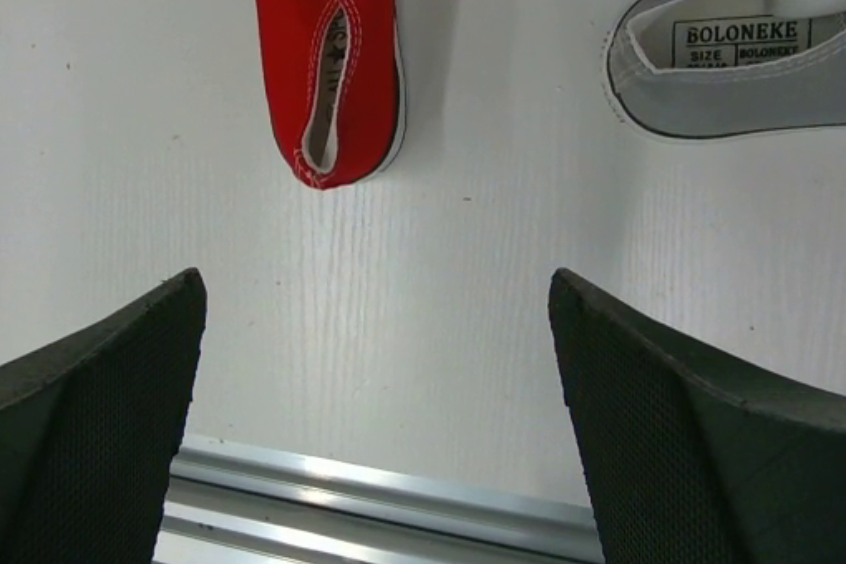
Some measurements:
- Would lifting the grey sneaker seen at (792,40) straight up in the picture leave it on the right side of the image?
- Yes
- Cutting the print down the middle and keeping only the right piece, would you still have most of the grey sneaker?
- Yes
